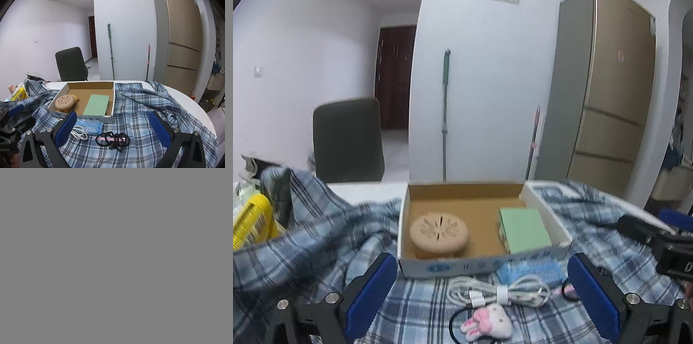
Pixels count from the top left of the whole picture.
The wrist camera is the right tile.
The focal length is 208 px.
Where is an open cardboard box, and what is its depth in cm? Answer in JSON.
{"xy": [479, 265], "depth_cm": 25.2}
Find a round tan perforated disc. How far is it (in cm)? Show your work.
Position in the image: (440, 231)
Edge pixels: (409, 233), (469, 233)
Size in pixels = 469 - 409 = 60 px
Physical size ≈ 8.1 cm
Depth = focal length * physical size / size in pixels = 208 * 8.1 / 60 = 28.1 cm
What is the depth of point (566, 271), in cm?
28.3
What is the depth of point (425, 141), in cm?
138.1
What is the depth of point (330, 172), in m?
0.87
